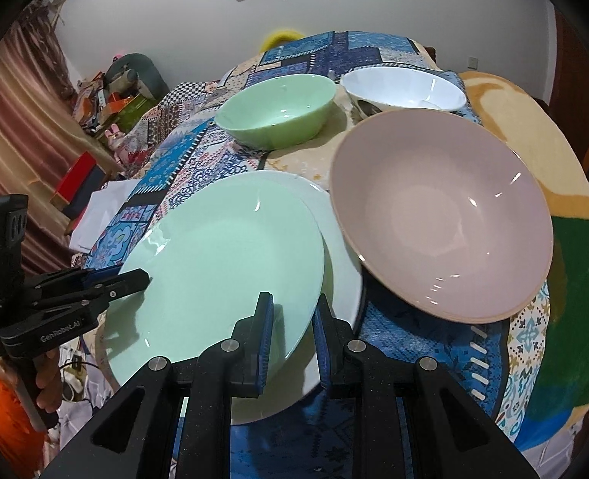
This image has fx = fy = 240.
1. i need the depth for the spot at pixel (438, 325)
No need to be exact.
Approx. 113 mm.
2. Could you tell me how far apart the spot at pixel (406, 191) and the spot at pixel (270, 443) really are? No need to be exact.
Approx. 201 mm.
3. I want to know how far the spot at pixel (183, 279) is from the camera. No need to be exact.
Approx. 155 mm.
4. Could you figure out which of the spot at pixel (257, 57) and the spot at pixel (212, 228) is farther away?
The spot at pixel (257, 57).
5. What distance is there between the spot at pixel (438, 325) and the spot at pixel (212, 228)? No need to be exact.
Approx. 169 mm.
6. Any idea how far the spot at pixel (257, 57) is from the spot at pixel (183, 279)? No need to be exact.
Approx. 854 mm.
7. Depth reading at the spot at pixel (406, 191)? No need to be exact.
Approx. 170 mm.
